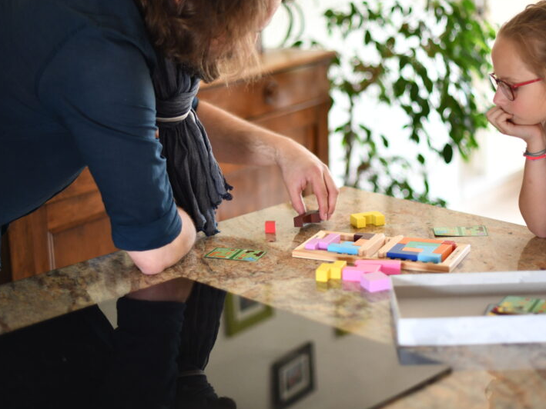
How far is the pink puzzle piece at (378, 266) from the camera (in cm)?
140.5
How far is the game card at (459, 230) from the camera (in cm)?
160.4
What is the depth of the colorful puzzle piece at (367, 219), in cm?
165.5
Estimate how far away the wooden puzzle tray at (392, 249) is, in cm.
148.3
